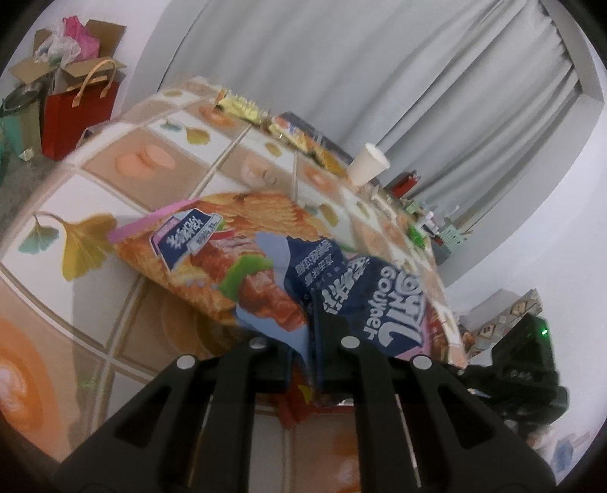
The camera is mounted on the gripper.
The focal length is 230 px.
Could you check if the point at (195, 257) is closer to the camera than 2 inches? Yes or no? no
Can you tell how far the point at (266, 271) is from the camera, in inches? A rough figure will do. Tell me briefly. The depth of the point at (266, 271) is 4 inches.
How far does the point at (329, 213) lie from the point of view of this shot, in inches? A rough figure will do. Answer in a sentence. The estimated depth of the point at (329, 213) from the camera is 13 inches.
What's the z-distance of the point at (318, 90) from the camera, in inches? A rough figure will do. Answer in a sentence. By my estimate, the point at (318, 90) is 38 inches from the camera.
